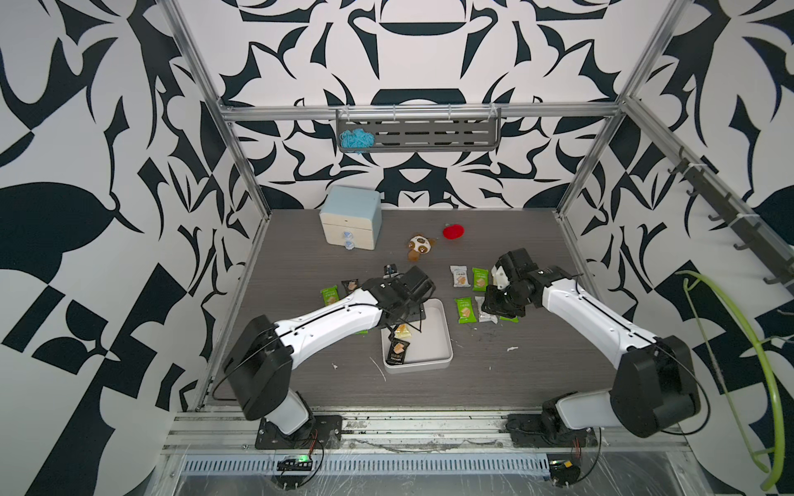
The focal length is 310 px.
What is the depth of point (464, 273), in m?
1.028
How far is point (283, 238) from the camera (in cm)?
115.3
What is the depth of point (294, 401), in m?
0.574
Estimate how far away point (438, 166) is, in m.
1.134
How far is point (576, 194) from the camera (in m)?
1.170
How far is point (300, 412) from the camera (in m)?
0.613
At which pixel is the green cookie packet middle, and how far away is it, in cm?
(464, 305), 95.5 cm
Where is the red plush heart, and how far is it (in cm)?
(455, 232), 114.0 cm
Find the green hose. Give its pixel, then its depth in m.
(771, 481), 0.518 m
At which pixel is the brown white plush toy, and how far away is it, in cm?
(419, 244), 108.2 cm
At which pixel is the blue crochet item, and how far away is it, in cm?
(358, 139), 92.5 cm
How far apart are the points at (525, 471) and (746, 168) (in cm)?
77.5
